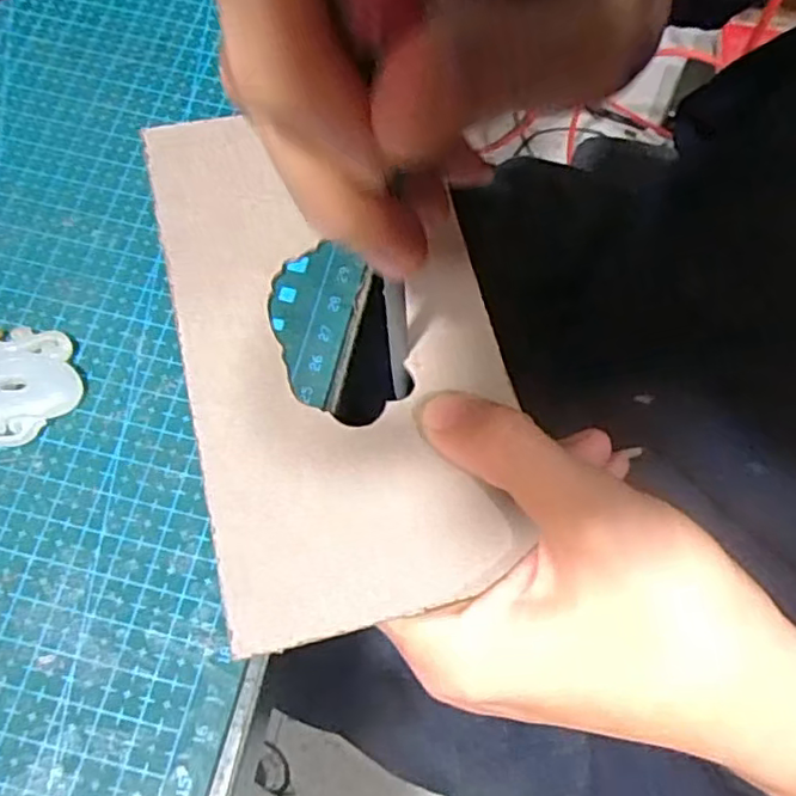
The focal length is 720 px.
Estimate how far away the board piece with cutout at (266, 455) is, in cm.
20.6
